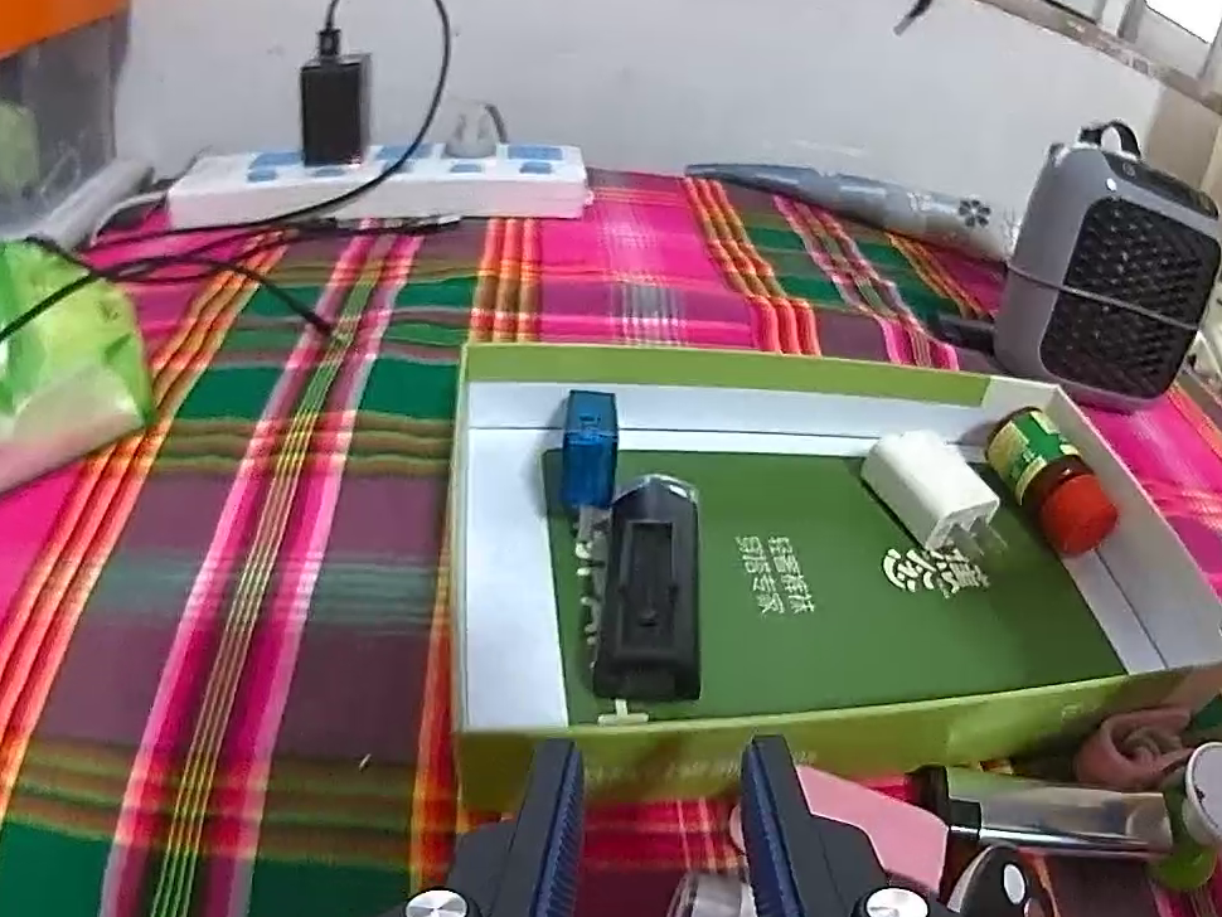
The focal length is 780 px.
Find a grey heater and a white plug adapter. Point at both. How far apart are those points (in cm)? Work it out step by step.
Grey heater: pixel (1111, 295), depth: about 30.9 cm
White plug adapter: pixel (930, 486), depth: about 24.8 cm
Difference across the image: about 16.2 cm
Depth difference = 30.9 - 24.8 = 6.1 cm
Total distance = sqrt(difference across the image^2 + depth difference^2) = sqrt(16.2^2 + 6.1^2) = 17.3 cm
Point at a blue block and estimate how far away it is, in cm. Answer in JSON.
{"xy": [588, 446], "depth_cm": 20.8}
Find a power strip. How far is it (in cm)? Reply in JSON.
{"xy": [387, 199], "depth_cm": 38.8}
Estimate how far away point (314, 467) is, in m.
0.239
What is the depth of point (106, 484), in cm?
22.0
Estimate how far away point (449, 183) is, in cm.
38.9
